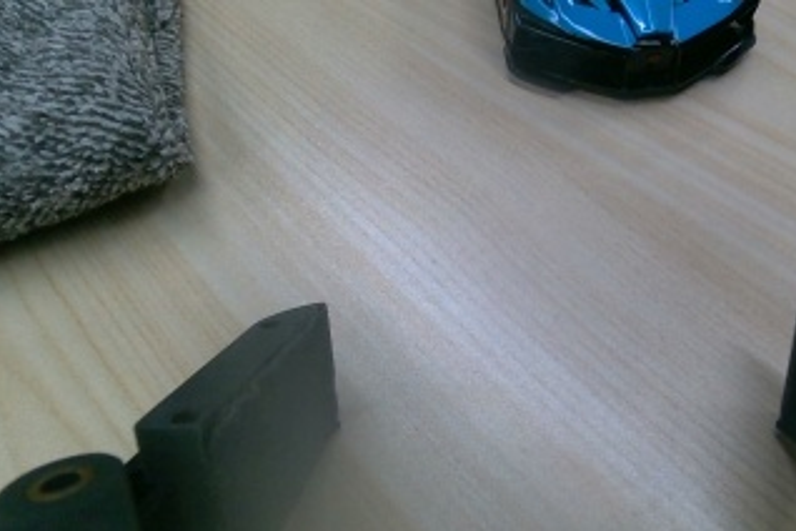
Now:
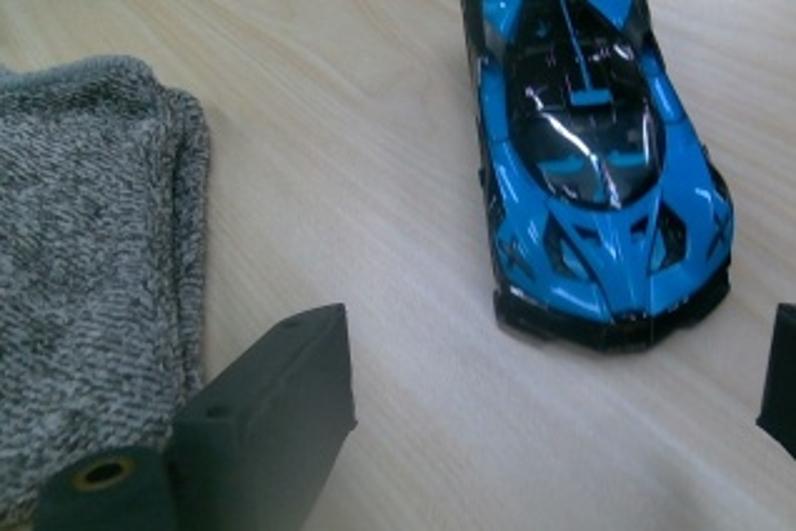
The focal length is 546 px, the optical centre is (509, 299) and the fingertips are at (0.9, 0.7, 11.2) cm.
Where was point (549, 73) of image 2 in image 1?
out of view
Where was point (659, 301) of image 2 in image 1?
[687, 28]
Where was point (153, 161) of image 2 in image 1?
out of view
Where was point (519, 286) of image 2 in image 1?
[536, 12]
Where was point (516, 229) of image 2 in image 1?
out of view
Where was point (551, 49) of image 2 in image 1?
out of view
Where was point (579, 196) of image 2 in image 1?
out of view
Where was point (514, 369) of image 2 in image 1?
[531, 117]
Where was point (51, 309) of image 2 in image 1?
[4, 39]
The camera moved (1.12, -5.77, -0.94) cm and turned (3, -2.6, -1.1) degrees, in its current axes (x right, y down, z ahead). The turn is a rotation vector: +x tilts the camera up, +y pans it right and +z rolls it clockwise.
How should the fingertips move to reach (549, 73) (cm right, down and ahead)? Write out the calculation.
Same point in image 1: out of view, so can't triangulate
Depth ≈ 17.2 cm
Right of the camera = (x - centre x) · depth / focal length = (549 - 509) · 17.2 / 546 = 1.3 cm
Down from the camera = (y - centre y) · depth / focal length = (73 - 299) · 17.2 / 546 = -7.1 cm
From the fingertips = (right, down, depth) - fingertips = (1.3, -7.1, 17.2) - (0.9, 0.7, 11.2) = (0.4, -7.8, 6.0) cm
Would closing now pinch that exact spot? no
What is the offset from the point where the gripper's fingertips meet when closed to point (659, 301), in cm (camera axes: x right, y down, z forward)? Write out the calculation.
Same point in image 1: (687, 28)
Lens distortion: small
Corrected for the turn = (687, 28) rotated by (-3, 2.6, 1.1) degrees = (715, 62)
Shift in y = 62 - 301 = -239 px
Pixels from centre = 62 - 299 = -237 px
Depth = (focal length · move down - pixels from centre · move ahead) / shift = (546 · (-5.77) - (-237) · (-0.94)) / (-239) = (-3150.42 - 222.78) / (-239) = -3373.2 / (-239) = 14.1 cm
Right of the camera = (x - centre x) · depth / focal length = (659 - 509) · 14.1 / 546 = 3.9 cm
Down from the camera = (y - centre y) · depth / focal length = (301 - 299) · 14.1 / 546 = 0.1 cm
From the fingertips = (right, down, depth) - fingertips = (3.9, 0.1, 14.1) - (0.9, 0.7, 11.2) = (3.0, -0.6, 2.9) cm
Would closing now pinch that exact spot? no
